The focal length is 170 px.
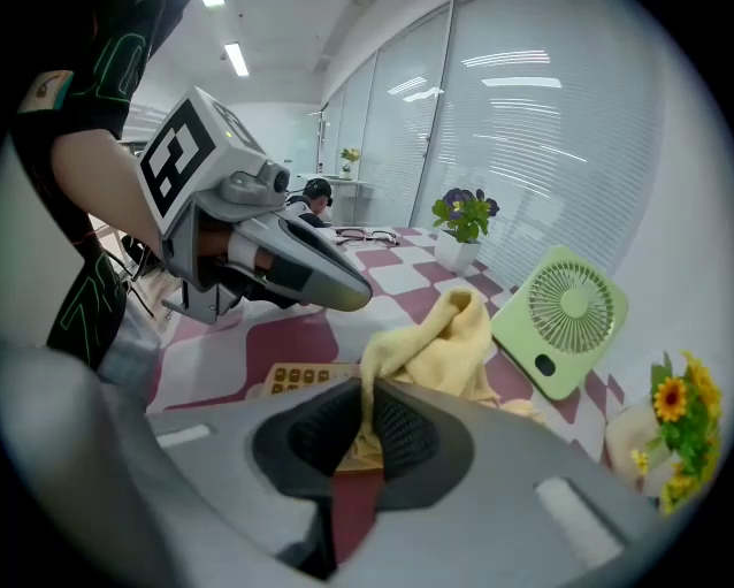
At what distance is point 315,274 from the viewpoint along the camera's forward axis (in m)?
0.107

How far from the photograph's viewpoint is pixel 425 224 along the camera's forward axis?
3.449ft

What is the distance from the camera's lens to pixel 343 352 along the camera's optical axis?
15.6 centimetres

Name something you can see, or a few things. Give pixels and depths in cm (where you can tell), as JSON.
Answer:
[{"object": "green desk fan", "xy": [559, 321]}, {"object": "cloth", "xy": [442, 343], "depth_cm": 12.6}, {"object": "calculator", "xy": [301, 375], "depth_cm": 11.7}]

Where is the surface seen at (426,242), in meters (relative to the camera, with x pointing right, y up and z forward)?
(0.156, 0.137, 0.432)

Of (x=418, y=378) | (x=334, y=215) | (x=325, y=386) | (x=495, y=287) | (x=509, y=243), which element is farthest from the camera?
(x=334, y=215)

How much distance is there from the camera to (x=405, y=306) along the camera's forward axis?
0.719 ft

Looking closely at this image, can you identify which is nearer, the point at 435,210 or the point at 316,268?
the point at 316,268

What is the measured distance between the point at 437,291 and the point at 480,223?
146mm

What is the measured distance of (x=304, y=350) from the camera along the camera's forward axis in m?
0.151

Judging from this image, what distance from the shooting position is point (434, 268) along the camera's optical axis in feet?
1.041

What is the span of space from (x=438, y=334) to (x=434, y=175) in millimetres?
1113

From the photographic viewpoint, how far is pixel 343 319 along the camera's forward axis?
0.616 feet

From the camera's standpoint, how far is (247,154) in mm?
81

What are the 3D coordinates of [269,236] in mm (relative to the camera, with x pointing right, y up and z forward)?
(-58, 35, 94)

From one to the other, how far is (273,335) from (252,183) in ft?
0.433

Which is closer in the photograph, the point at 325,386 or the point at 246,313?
the point at 325,386

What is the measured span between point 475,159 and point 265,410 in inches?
41.77
